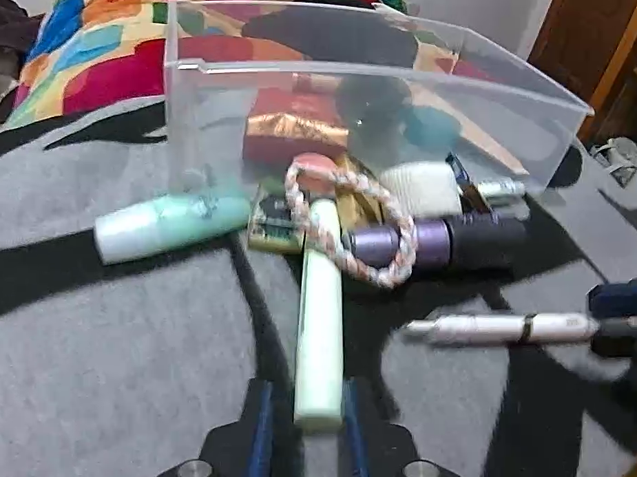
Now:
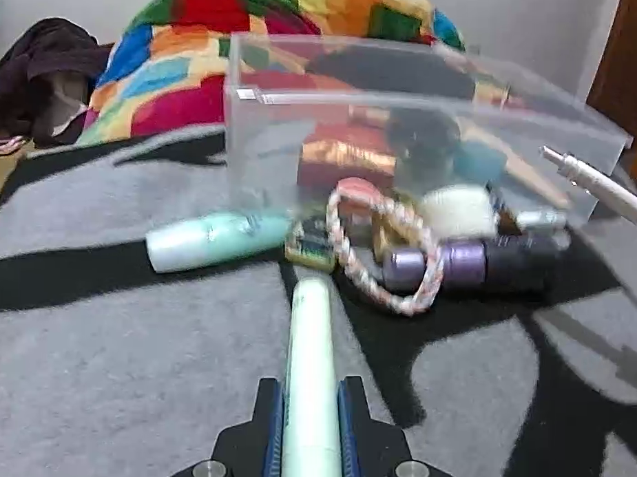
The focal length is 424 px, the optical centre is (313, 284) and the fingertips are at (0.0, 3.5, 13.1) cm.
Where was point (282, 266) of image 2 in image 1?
[234, 252]
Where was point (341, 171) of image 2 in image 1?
[292, 145]
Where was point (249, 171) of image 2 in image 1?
[191, 147]
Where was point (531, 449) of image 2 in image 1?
[509, 435]
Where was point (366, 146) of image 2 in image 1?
[314, 116]
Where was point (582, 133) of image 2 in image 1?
[537, 101]
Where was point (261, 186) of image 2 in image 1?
[204, 164]
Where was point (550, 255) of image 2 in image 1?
[516, 230]
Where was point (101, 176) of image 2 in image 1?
[34, 160]
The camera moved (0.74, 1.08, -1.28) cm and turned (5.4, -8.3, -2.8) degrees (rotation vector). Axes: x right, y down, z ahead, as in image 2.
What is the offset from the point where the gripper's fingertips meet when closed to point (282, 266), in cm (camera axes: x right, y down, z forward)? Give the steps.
Same point in image 1: (234, 252)
Lens distortion: small
Corrected for the turn = (234, 252) rotated by (-5.4, 8.3, 2.8) degrees = (297, 290)
Disparity in y = 290 − 266 = 24 px
Pixels from centre = 290 − 284 = 6 px
Depth = (focal length × move down − pixels from centre × move ahead) / disparity = (424 × 1.08 − 6 × (-1.28)) / 24 = (457.92 − (-7.68)) / 24 = 465.6 / 24 = 19.4 cm
Right of the camera = (x − centre x) × depth / focal length = (282 − 313) × 19.4 / 424 = -1.4 cm
Down from the camera = (y − centre y) × depth / focal length = (266 − 284) × 19.4 / 424 = -0.8 cm
Offset = (right, down, depth) − fingertips = (-1.4, -0.8, 19.4) − (0.0, 3.5, 13.1) = (-1.4, -4.3, 6.3) cm
Between the fingers? no
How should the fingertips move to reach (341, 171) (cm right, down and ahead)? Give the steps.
Same point in image 1: (292, 145)
Lens distortion: small
Corrected for the turn = (292, 145) rotated by (-5.4, 8.3, 2.8) degrees = (359, 188)
Disparity in x = 359 − 341 = 18 px
Pixels from centre = 359 − 313 = 46 px
Depth = (focal length × move right − pixels from centre × move ahead) / disparity = (424 × 0.74 − 46 × (-1.28)) / 18 = (313.76 − (-58.88)) / 18 = 372.64 / 18 = 20.7 cm
Right of the camera ≈ 1.4 cm
Down from the camera ≈ -5.7 cm
Offset = (right, down, depth) − fingertips = (1.4, -5.7, 20.7) − (0.0, 3.5, 13.1) = (1.4, -9.2, 7.6) cm
Between the fingers? no
